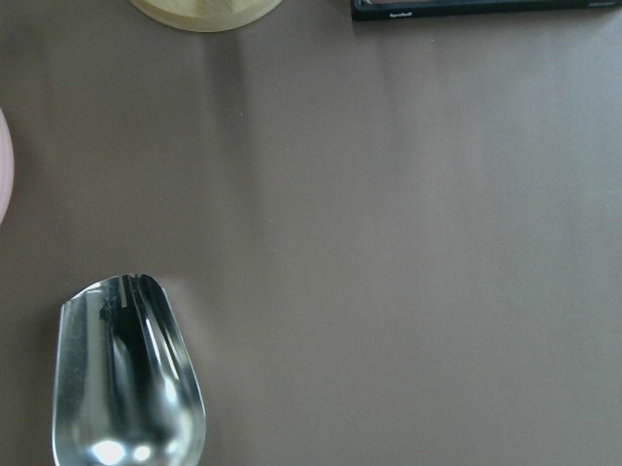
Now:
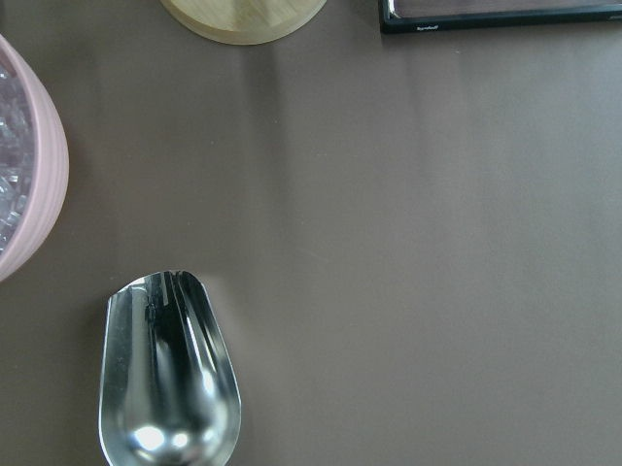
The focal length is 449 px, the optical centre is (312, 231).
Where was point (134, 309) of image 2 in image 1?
[90, 316]
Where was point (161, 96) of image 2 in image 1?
[117, 87]
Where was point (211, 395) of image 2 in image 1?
[174, 404]
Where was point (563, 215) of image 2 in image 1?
[540, 210]
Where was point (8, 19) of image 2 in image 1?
out of view
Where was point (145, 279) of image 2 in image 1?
[101, 283]
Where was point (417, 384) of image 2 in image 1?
[392, 388]
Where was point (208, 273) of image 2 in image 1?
[169, 276]
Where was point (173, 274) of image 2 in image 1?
[132, 277]
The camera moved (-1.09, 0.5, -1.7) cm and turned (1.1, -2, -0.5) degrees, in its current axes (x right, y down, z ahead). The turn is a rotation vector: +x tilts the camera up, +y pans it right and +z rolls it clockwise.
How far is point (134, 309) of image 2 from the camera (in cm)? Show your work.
In image 1: (90, 316)
Lens distortion: small
Corrected for the turn = (90, 316) rotated by (-1.1, 2, 0.5) degrees = (108, 322)
Shift in x = 108 - 134 = -26 px
Pixels from centre = 108 - 312 = -204 px
Depth = (focal length * move right - pixels from centre * move ahead) / shift = (449 * (-1.09) - (-204) * (-1.7)) / (-26) = (-489.41 - 346.8) / (-26) = -836.21 / (-26) = 32.2 cm
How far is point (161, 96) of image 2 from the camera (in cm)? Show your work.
In image 1: (117, 87)
Lens distortion: small
Corrected for the turn = (117, 87) rotated by (-1.1, 2, 0.5) degrees = (138, 97)
Shift in x = 138 - 161 = -23 px
Pixels from centre = 138 - 312 = -174 px
Depth = (focal length * move right - pixels from centre * move ahead) / shift = (449 * (-1.09) - (-174) * (-1.7)) / (-23) = (-489.41 - 295.8) / (-23) = -785.21 / (-23) = 34.1 cm
